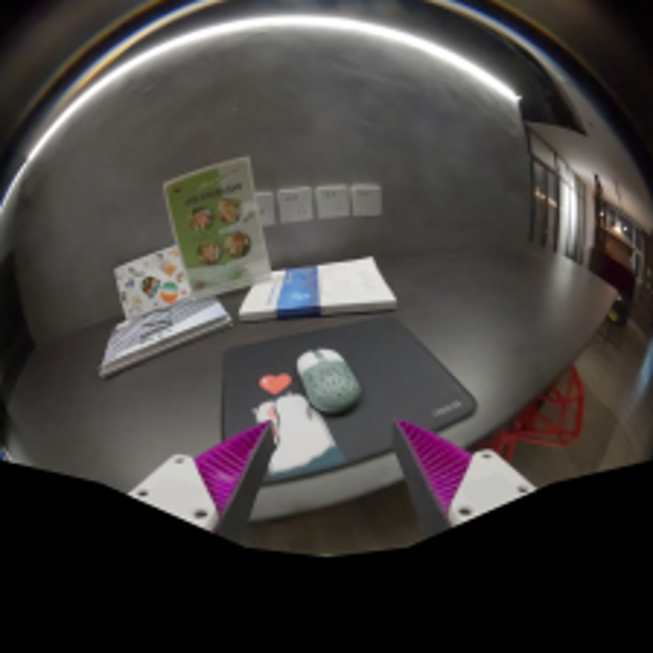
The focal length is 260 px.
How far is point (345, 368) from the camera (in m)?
0.31
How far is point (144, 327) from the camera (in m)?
0.47
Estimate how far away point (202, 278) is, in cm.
56.4
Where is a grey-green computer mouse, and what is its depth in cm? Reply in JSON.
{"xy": [330, 383], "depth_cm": 28.2}
